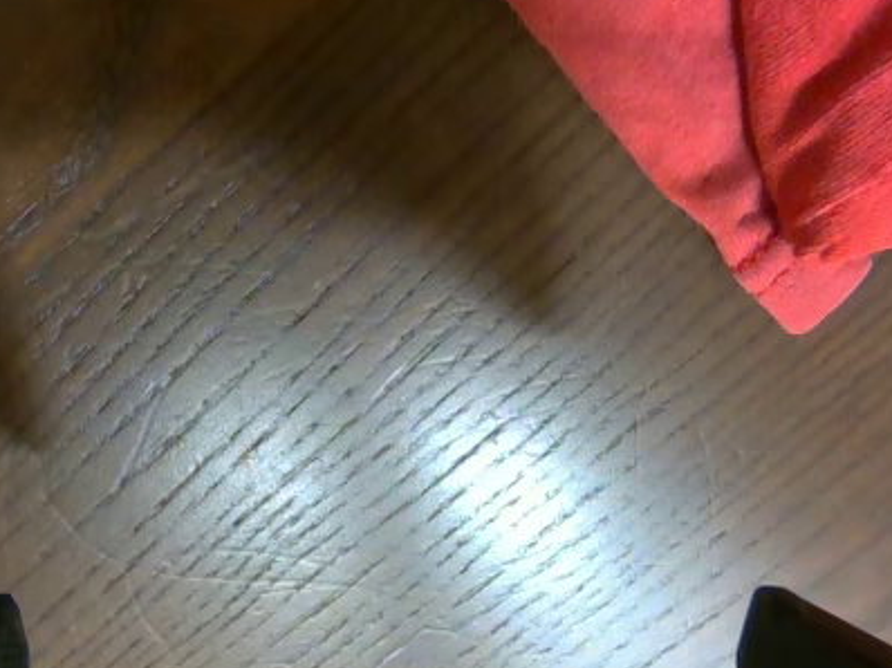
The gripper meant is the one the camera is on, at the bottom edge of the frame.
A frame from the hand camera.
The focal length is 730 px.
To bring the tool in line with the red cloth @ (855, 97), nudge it right.
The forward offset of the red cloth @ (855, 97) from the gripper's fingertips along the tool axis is 2.9 centimeters.
